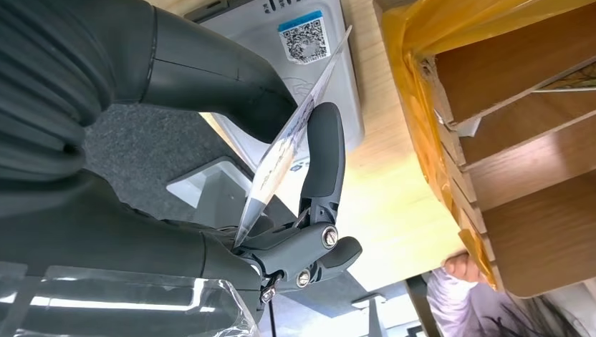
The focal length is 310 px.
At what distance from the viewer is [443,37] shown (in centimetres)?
13.7

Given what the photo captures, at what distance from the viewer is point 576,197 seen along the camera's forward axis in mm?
213

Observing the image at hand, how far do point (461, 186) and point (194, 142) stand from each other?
1.13m

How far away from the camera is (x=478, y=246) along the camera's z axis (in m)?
0.19

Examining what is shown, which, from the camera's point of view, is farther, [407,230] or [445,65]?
[407,230]

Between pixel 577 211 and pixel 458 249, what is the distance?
12.99 inches

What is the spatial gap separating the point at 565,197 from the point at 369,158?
14.3cm

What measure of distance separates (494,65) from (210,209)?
113.2cm

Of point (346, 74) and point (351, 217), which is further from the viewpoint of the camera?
point (351, 217)

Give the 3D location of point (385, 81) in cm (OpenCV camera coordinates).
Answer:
(6.2, -6.2, 22.0)

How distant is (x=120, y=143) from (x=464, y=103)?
1.21m

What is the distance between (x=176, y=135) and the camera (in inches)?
44.88

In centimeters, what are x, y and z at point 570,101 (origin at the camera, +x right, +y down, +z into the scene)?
(13.2, -3.2, 14.9)

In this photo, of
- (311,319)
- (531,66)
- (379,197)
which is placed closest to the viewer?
(531,66)

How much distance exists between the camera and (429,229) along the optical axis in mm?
428

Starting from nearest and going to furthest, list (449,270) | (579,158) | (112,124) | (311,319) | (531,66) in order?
(531,66) < (579,158) < (449,270) < (112,124) < (311,319)

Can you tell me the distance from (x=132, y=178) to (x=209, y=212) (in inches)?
14.92

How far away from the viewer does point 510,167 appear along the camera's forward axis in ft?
0.70

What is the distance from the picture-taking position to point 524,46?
149 millimetres

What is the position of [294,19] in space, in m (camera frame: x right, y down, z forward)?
(-0.002, -0.072, 0.148)

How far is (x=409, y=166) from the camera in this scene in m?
0.30

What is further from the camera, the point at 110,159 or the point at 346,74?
the point at 110,159

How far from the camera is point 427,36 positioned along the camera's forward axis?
0.473 feet
